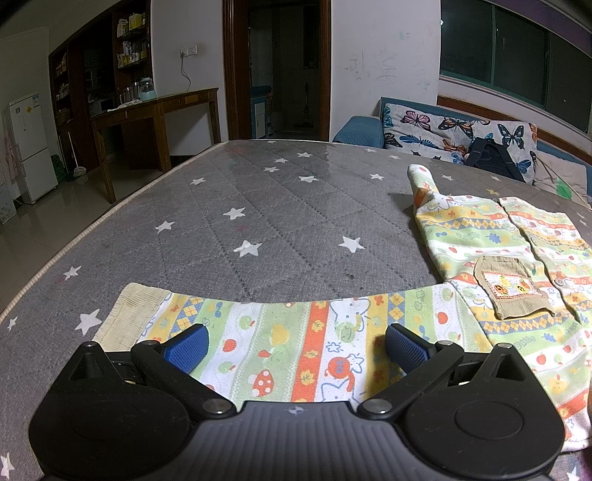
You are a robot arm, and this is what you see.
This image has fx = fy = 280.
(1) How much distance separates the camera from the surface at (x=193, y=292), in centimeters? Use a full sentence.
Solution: The distance between the lens and the surface at (x=193, y=292) is 19.0 centimeters.
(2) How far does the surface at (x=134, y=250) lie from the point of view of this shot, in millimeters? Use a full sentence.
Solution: The range from the camera to the surface at (x=134, y=250) is 234 millimeters.
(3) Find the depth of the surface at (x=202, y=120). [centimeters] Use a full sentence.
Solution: From the lens, the surface at (x=202, y=120) is about 219.6 centimeters away.
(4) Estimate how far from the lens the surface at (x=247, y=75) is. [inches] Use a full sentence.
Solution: Along the camera's viewing axis, the surface at (x=247, y=75) is 81.7 inches out.
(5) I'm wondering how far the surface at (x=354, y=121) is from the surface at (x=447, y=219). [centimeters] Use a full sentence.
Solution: The Euclidean distance from the surface at (x=447, y=219) to the surface at (x=354, y=121) measures 148.6 centimeters.
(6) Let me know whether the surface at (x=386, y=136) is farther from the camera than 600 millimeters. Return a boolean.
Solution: true
